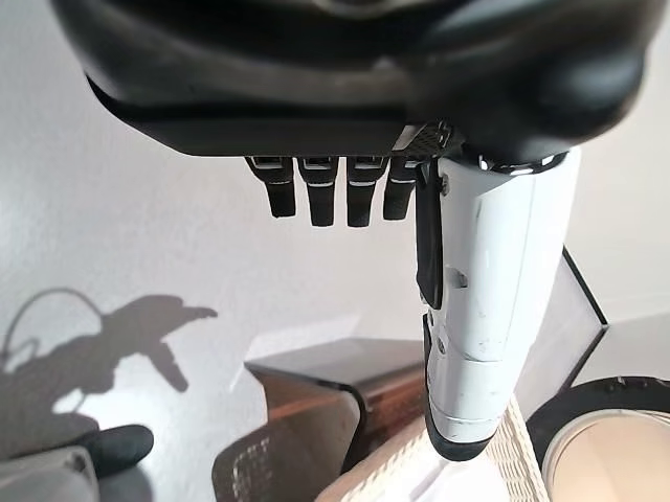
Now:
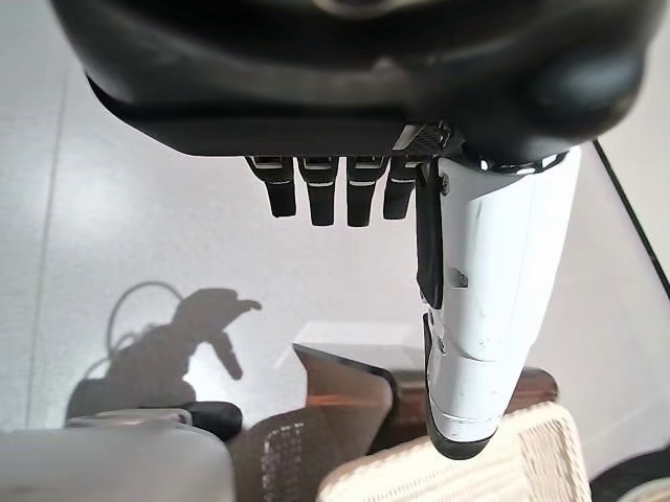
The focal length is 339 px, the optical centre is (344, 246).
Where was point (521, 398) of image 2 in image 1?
hidden
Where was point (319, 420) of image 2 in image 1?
[285, 431]
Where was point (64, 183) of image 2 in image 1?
out of view
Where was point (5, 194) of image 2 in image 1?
out of view
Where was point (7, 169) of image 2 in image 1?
out of view
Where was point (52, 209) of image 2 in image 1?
out of view
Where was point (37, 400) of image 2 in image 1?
out of view
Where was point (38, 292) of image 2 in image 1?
out of view
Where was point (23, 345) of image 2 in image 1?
out of view
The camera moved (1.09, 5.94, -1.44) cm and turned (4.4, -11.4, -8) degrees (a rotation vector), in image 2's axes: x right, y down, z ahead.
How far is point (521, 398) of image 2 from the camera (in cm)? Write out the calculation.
In image 1: hidden, so can't triangulate
Depth by eye ~ 45.2 cm
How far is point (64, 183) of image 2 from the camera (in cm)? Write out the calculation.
In image 1: out of view, so can't triangulate
Depth by eye ~ 60.4 cm
